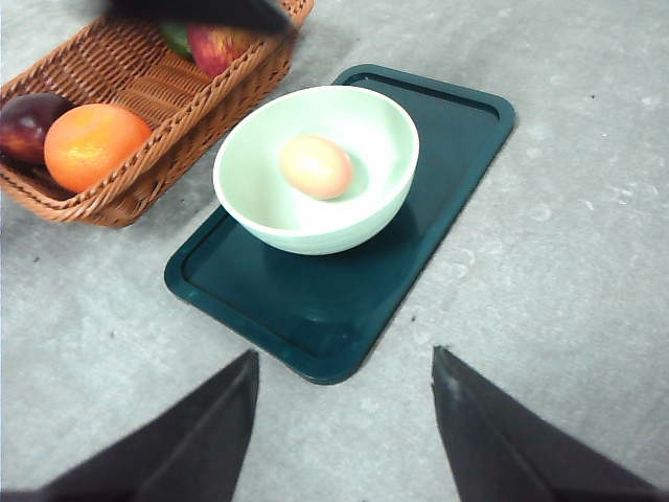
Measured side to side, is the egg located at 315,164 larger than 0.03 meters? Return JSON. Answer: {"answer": true}
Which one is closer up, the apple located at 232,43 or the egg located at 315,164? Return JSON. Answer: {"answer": "egg"}
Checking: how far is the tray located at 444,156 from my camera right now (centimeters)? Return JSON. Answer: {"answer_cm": 36.4}
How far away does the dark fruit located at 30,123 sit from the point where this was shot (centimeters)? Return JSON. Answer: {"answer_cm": 36.5}
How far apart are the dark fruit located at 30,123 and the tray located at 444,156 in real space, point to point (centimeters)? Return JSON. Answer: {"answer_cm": 31.9}
